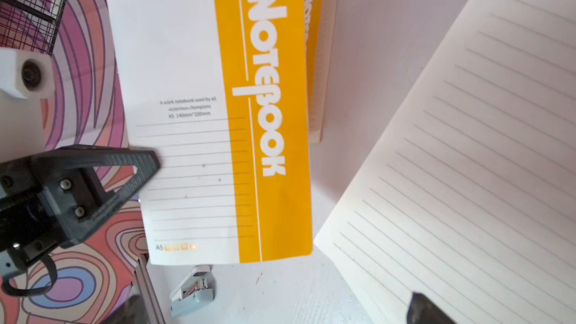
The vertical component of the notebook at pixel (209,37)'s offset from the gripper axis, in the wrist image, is 7 cm up.
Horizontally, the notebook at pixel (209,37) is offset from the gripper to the left.
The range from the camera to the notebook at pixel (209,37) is 20 cm.
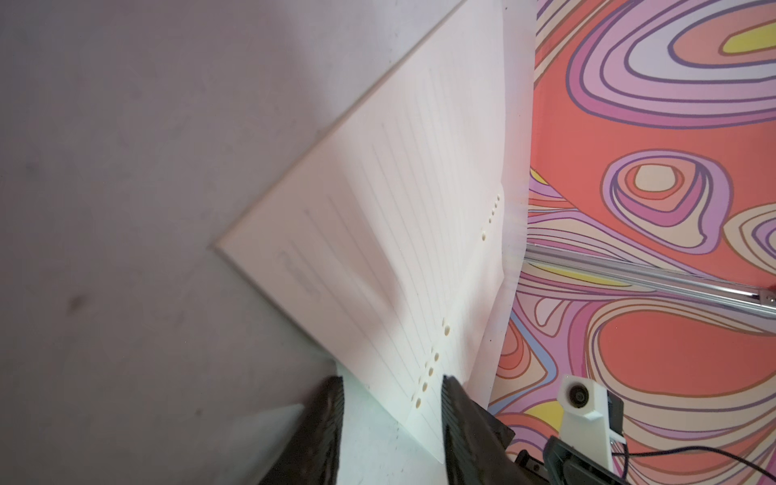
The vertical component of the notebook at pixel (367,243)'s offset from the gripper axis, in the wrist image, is 4 cm up.
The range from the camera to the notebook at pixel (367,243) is 9 cm.
